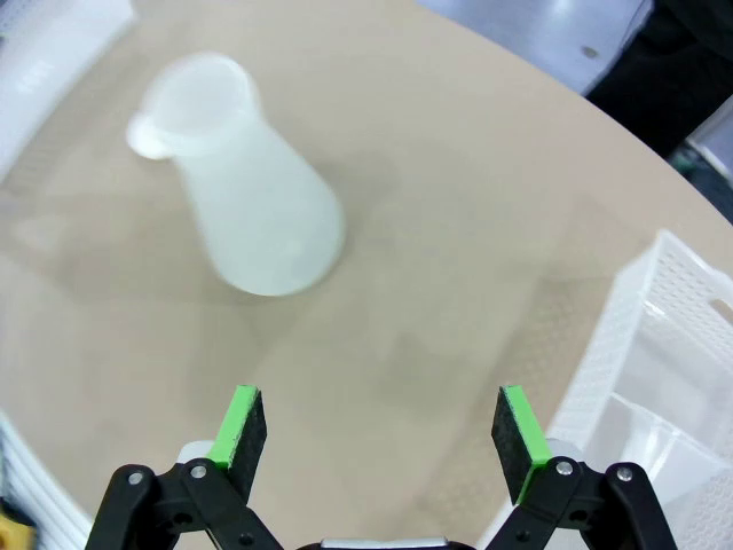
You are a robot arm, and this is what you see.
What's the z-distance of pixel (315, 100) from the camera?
33.7 centimetres.
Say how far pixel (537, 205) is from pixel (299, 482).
28.5 centimetres.
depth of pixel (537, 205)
31.8 centimetres.
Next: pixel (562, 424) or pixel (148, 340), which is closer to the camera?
Pixel (562, 424).
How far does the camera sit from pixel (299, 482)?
27.4 centimetres.
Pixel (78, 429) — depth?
28.0 centimetres.
